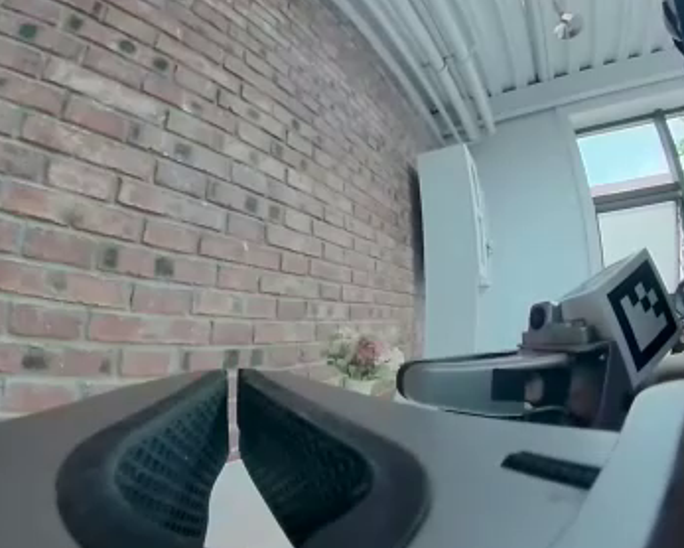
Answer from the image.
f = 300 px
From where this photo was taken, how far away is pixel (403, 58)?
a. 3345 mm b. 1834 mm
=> b
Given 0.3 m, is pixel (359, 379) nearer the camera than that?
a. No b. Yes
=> a
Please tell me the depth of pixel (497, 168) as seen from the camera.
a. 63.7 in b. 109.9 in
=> b
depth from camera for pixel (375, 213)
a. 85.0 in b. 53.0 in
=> b
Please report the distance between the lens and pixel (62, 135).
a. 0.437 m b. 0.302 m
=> b
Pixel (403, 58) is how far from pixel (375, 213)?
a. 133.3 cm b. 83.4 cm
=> a
